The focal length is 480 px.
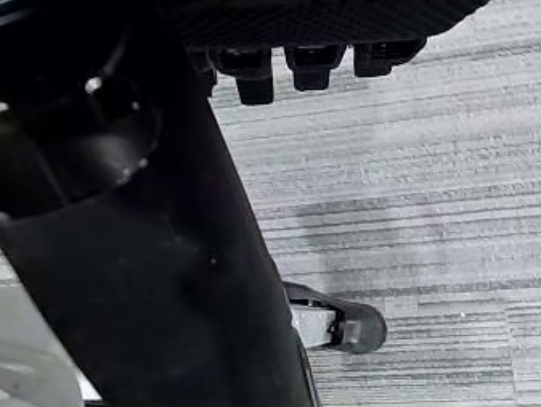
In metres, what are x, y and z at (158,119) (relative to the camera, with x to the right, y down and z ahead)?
(-0.014, -0.010, 0.061)

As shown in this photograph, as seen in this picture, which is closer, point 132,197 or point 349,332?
point 132,197

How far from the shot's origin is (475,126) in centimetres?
59.2

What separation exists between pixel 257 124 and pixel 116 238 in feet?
1.890

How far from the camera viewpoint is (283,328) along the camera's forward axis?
0.271 ft

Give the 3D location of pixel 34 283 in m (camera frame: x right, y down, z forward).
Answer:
(-0.033, 0.011, 0.068)

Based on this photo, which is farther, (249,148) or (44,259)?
(249,148)

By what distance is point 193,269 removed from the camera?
6.9cm

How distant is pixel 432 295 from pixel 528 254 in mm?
119

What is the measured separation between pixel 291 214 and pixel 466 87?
0.857ft

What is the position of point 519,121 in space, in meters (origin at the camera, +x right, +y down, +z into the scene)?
(0.295, -0.096, 0.585)

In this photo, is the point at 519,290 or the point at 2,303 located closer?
the point at 2,303

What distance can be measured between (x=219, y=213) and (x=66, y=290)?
24 mm

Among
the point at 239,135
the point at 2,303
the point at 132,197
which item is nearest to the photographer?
the point at 132,197

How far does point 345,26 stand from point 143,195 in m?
0.037

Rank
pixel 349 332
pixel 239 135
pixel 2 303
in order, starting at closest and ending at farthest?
1. pixel 2 303
2. pixel 349 332
3. pixel 239 135

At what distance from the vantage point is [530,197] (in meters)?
0.574

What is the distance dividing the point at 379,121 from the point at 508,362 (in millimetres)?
322

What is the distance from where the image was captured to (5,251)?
66 mm

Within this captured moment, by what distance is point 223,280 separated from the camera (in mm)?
72

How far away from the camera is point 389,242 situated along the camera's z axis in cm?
58.8

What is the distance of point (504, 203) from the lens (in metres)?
0.577

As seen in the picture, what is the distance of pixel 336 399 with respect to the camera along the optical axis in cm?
57.5
